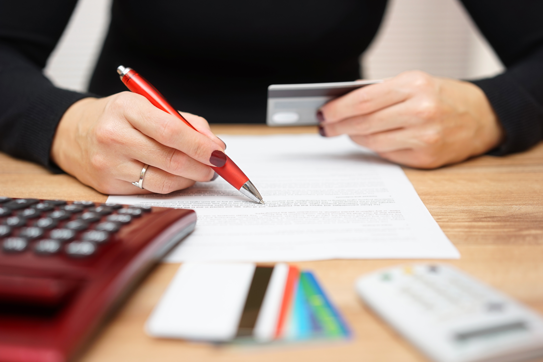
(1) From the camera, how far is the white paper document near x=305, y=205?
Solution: About 362 millimeters.
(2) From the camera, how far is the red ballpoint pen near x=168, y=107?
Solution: About 377 millimeters.
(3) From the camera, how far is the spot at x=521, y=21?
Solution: About 562 millimeters.
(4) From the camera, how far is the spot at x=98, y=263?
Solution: About 257 millimeters.
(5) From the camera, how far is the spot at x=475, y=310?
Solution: About 238 millimeters.
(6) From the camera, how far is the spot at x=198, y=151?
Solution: About 358 millimeters.
